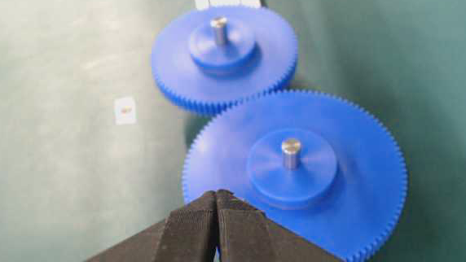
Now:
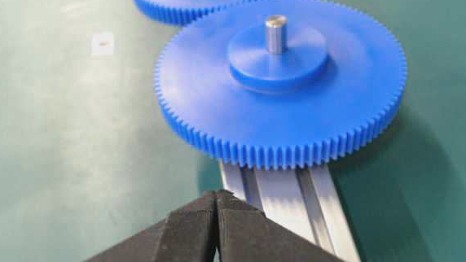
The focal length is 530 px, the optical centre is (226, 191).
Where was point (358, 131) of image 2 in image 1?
[363, 252]
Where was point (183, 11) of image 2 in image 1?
[203, 104]
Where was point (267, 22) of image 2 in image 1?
[283, 146]
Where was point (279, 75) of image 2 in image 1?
[293, 194]
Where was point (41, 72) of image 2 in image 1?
[70, 143]
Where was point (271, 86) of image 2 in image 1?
[287, 204]
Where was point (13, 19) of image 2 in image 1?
[36, 77]
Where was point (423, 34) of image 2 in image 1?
[424, 107]
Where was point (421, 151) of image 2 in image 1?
[418, 242]
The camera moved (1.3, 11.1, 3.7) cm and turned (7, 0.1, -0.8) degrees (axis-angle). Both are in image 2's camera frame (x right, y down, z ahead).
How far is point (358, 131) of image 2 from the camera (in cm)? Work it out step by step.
Match in image 1: (363, 252)
Lens distortion: small
Without the rotation = (363, 252) rotated by (-7, -0.1, 0.8) degrees = (364, 321)
Shift in y = 321 - 131 = 190 px
Pixels from centre = 321 - 191 = 130 px
Depth = (focal length × move down - pixels from centre × move ahead) / shift = (530 × 11.1 - 130 × 3.7) / 190 = (5883 - 481) / 190 = 5402 / 190 = 28.4 cm
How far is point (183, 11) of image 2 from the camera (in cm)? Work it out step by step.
Match in image 1: (203, 104)
Lens distortion: small
Without the rotation = (203, 104) rotated by (-7, -0.1, 0.8) degrees = (203, 169)
Shift in y = 169 - 11 = 158 px
Pixels from centre = 169 - 191 = -22 px
Depth = (focal length × move down - pixels from centre × move ahead) / shift = (530 × 11.1 - (-22) × 3.7) / 158 = (5883 - (-81.4)) / 158 = 5964.4 / 158 = 37.7 cm
